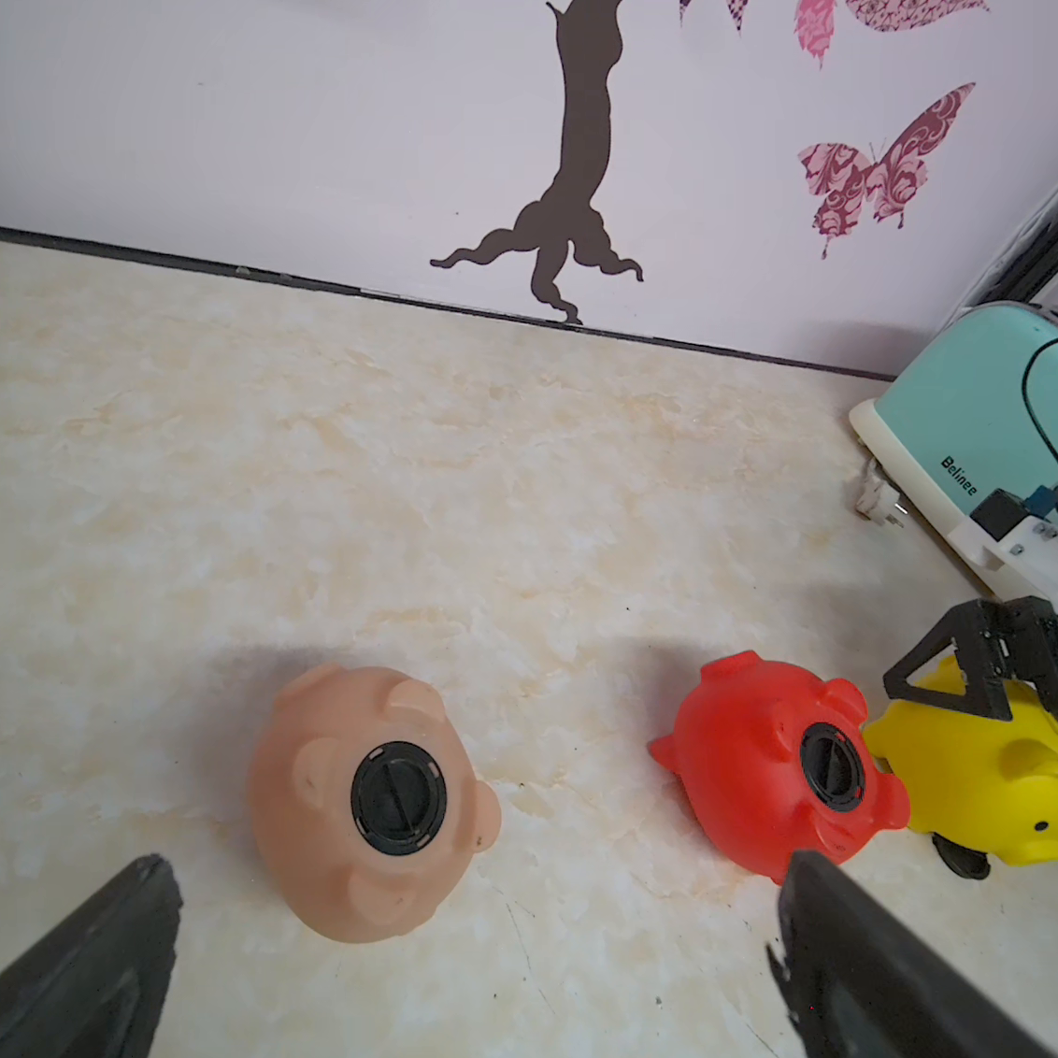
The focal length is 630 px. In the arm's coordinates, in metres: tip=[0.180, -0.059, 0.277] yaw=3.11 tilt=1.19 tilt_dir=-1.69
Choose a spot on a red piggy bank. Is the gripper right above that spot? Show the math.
Red piggy bank: at (785, 784)
Spot straight below the gripper: (336, 1044)
Offset right in the picture ≈ 0.213 m
Offset up in the picture ≈ 0.100 m
Picture right, in the arm's axes = (cos(yaw), sin(yaw)) = (cos(3.11), sin(3.11)) = (-1.000, 0.032)
Picture up, in the arm's axes = (-sin(yaw), cos(yaw)) = (-0.032, -1.000)
Move = offset right × picture right + offset up × picture up = 0.213 × (-1.000, 0.032) + 0.100 × (-0.032, -1.000) = (-0.216, -0.093) m
Goal = tip + move = (0.180, -0.059) + (-0.216, -0.093) = (-0.036, -0.152) m
Distance to move = √((-0.216)² + (-0.093)²) = 0.235 m
Lined up (within 0.02 m)? 0.235 ≥ 0.02, so no
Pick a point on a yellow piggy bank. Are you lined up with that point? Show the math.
Yellow piggy bank: at (1003, 784)
Spot straight below the gripper: (336, 1044)
Offset right in the picture ≈ 0.372 m
Offset up in the picture ≈ 0.117 m
Picture right, in the arm's axes = (cos(yaw), sin(yaw)) = (cos(3.11), sin(3.11)) = (-1.000, 0.032)
Picture up, in the arm's axes = (-sin(yaw), cos(yaw)) = (-0.032, -1.000)
Move = offset right × picture right + offset up × picture up = 0.372 × (-1.000, 0.032) + 0.117 × (-0.032, -1.000) = (-0.376, -0.105) m
Goal = tip + move = (0.180, -0.059) + (-0.376, -0.105) = (-0.196, -0.164) m
Distance to move = √((-0.376)² + (-0.105)²) = 0.390 m
Lined up (within 0.02 m)? 0.390 ≥ 0.02, so no
